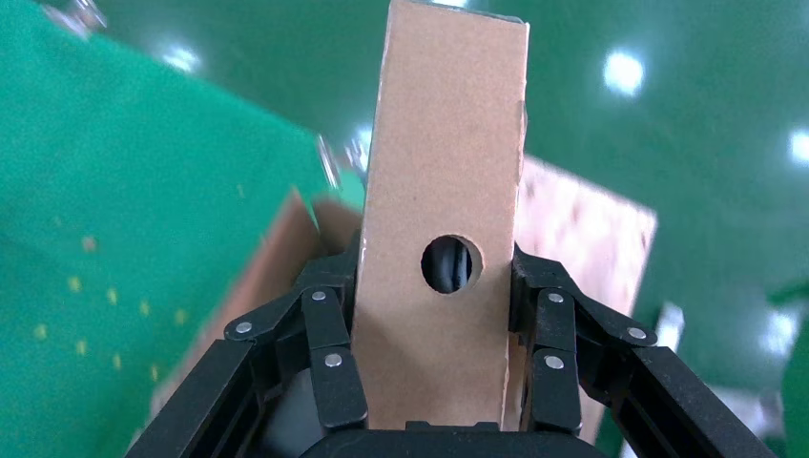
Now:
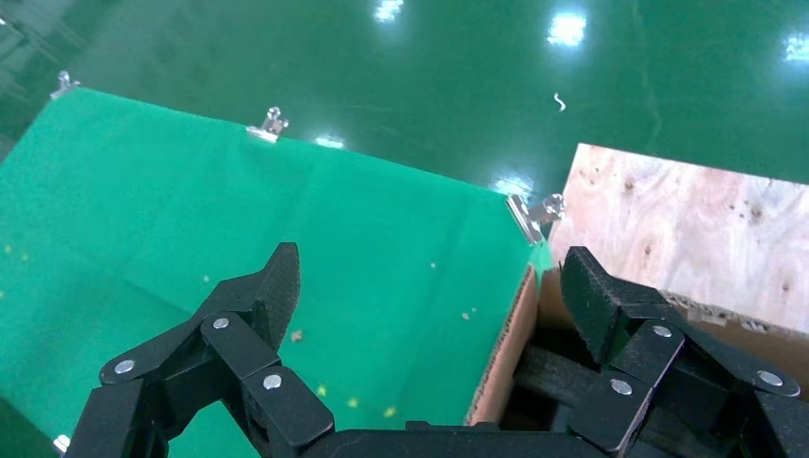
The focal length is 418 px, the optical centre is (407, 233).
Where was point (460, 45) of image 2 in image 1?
out of view
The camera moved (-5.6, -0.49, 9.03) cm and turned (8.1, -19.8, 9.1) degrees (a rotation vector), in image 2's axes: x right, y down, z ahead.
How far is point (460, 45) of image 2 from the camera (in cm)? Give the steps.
Same point in image 1: out of view, so can't triangulate
Depth by eye ≈ 68.0 cm
